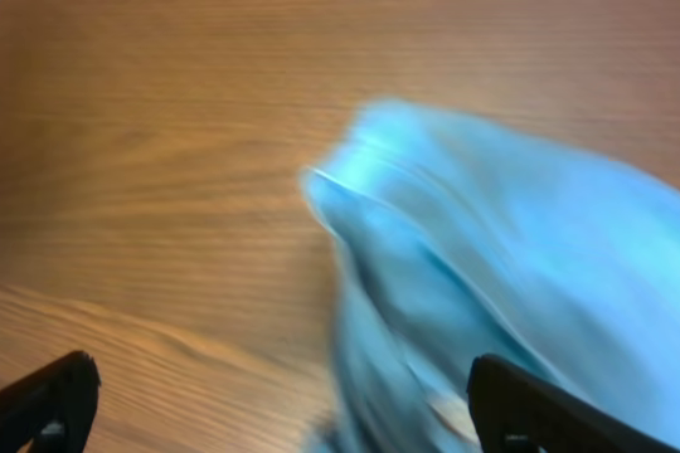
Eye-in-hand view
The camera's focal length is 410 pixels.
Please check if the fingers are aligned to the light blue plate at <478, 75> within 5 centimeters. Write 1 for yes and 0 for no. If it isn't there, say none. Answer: none
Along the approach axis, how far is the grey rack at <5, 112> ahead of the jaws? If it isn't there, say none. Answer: none
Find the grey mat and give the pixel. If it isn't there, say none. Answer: none
